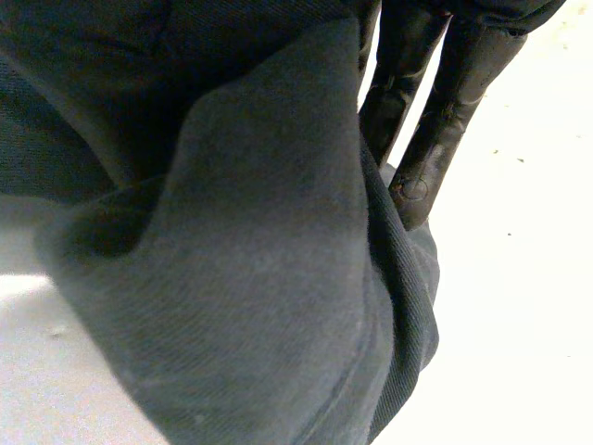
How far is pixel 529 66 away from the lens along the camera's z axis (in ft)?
1.856

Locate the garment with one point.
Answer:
[249, 278]

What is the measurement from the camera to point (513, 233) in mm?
580

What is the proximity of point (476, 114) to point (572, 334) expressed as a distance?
0.370 meters

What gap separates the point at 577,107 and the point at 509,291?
29.6 centimetres

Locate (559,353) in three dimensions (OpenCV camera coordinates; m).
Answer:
(0.403, 0.204, 0.548)

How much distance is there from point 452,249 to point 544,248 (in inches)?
5.17

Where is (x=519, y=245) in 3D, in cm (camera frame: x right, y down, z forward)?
(35.9, 4.1, 57.5)

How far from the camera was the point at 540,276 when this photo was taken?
561 mm

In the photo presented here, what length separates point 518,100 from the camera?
22.62 inches

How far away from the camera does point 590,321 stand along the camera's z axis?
0.529m

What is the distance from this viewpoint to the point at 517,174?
0.576 m

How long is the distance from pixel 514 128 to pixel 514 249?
19.4 centimetres

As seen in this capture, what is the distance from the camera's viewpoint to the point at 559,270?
54.9 cm

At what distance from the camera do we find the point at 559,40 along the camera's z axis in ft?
1.791
